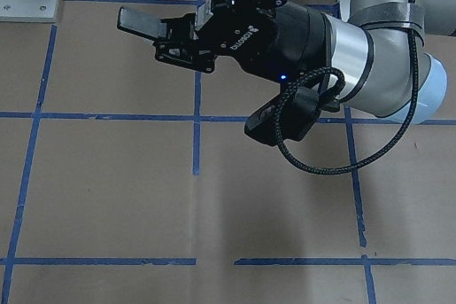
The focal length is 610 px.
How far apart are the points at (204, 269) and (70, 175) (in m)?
0.248
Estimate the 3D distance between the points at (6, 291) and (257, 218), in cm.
35.4
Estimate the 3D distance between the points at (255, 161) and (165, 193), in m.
0.146
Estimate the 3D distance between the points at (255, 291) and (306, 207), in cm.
14.9
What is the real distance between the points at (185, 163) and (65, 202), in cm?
18.3
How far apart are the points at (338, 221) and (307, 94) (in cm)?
41.6
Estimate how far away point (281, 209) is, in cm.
90.0
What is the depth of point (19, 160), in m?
0.917
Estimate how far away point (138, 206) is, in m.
0.891
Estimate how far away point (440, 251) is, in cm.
87.4
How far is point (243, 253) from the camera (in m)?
0.861
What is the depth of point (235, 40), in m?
0.558
